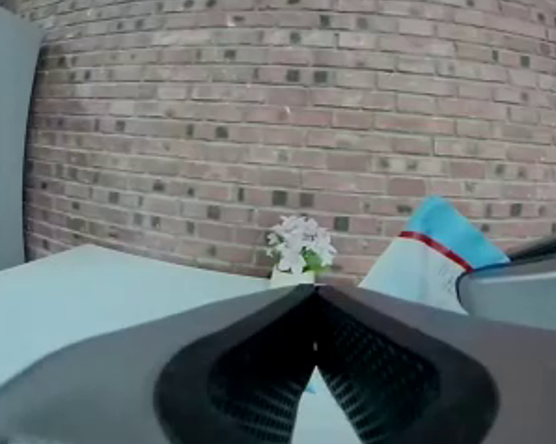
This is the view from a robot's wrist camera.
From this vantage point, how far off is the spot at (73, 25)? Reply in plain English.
About 77.5 centimetres from the camera.
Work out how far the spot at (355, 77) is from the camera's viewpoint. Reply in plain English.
The camera is 67.2 centimetres from the spot at (355, 77).
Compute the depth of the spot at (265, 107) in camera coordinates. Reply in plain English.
I'd estimate 73.0 centimetres.
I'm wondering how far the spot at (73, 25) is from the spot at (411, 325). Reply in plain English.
Straight line: 130.3 centimetres.
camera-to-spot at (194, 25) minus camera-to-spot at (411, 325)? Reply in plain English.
Estimated 63.3 centimetres.
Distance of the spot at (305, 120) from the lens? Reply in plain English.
Around 72.1 centimetres.
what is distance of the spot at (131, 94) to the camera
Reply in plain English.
Its depth is about 78.7 centimetres.
